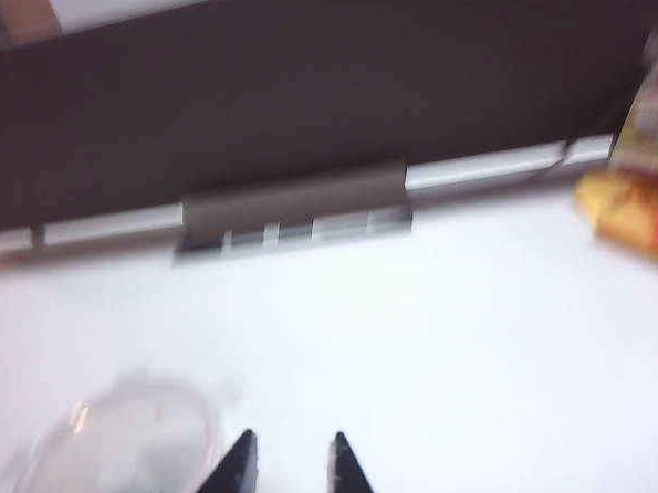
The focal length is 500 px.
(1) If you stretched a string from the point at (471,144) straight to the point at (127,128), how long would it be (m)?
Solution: 0.506 meters.
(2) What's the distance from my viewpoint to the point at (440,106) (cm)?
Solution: 70.1 centimeters.
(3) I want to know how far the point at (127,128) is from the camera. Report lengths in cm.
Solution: 74.2 centimeters.
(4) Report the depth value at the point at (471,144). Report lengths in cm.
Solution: 74.0 centimeters.
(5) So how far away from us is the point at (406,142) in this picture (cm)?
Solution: 74.1 centimeters.
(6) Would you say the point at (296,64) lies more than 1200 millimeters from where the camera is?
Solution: No.
